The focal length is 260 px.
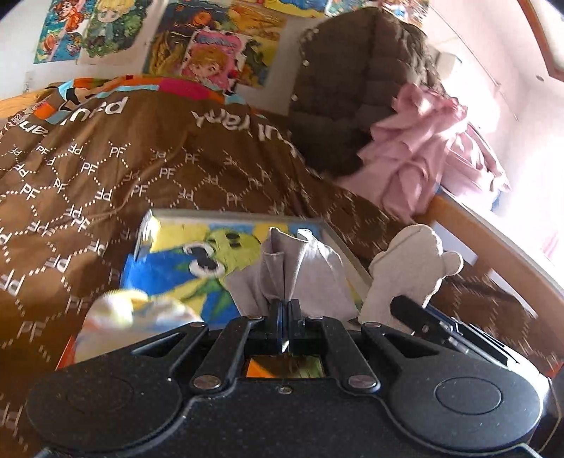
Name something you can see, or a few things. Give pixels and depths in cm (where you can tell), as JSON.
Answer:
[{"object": "wooden bed rail", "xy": [493, 240], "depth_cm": 42.4}, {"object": "green cartoon lid", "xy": [197, 254], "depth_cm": 41.2}, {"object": "grey cloth", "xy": [292, 271]}, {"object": "pale bear-shaped mitten", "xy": [409, 271], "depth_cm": 19.5}, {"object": "brown patterned bedspread", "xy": [105, 176], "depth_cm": 41.9}, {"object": "brown quilted jacket", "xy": [352, 88], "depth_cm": 71.2}]

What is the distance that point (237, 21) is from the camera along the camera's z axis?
78.7 centimetres

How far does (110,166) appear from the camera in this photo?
433mm

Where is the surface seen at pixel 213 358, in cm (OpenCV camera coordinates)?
(-2.1, 3.4, 7.0)

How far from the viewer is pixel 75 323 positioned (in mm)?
223

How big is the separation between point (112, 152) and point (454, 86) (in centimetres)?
179.4

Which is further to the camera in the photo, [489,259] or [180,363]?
[489,259]

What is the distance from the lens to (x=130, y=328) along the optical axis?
0.628ft

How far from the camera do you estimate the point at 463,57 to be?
1215 millimetres

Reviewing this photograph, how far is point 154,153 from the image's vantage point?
50.3 cm

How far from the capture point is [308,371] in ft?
0.839

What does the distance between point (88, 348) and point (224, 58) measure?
1117 mm

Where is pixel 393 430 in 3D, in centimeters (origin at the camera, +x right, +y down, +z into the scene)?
(2.3, 3.9, 4.2)

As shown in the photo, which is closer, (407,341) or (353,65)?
(407,341)

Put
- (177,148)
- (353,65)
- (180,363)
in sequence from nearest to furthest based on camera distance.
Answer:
1. (180,363)
2. (177,148)
3. (353,65)

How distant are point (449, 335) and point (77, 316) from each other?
0.368 m

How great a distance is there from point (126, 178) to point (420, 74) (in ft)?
2.833

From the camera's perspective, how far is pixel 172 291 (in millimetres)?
334
